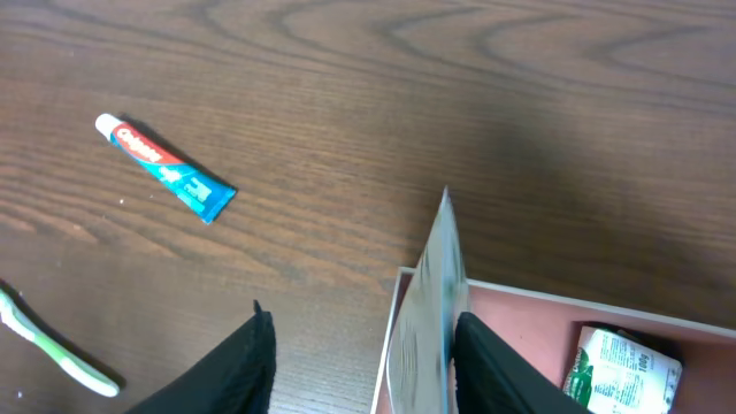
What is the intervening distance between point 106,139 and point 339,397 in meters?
0.309

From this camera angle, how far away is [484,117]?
32.5 centimetres

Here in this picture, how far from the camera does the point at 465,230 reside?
11.63 inches

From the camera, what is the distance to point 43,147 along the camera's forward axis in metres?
0.347

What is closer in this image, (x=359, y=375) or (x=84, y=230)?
(x=359, y=375)

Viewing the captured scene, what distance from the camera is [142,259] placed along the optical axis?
307mm

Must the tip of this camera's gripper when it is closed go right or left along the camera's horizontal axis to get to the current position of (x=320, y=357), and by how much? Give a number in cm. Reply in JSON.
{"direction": "left", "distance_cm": 3.2}

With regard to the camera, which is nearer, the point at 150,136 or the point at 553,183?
the point at 553,183

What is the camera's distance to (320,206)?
31.0 cm

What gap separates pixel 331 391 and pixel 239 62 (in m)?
0.304

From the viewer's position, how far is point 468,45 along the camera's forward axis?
350 millimetres

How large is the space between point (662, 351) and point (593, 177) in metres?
0.133

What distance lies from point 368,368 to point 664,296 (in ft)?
0.730

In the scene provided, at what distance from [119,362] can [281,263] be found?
142mm

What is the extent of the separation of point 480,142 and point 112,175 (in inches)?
12.87

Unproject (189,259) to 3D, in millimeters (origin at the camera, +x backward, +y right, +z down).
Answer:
(-304, -143, 44)

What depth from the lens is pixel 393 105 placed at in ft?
1.098

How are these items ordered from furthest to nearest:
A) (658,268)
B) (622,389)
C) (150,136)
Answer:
(150,136) → (658,268) → (622,389)

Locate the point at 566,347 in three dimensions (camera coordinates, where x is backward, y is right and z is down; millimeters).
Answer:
(-260, 142, 100)

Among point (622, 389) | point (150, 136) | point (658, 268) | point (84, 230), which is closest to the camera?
point (622, 389)

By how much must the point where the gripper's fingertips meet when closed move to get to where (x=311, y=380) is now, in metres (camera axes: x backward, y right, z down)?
(-0.175, -0.038, 0.092)

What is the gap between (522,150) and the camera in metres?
0.313

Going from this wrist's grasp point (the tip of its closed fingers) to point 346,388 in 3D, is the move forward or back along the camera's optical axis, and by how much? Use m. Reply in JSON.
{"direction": "forward", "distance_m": 0.171}

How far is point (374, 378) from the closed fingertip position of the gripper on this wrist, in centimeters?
19.4

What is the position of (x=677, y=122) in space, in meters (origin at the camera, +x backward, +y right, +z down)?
(-0.312, 0.265, -0.070)

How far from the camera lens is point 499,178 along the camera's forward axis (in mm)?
307
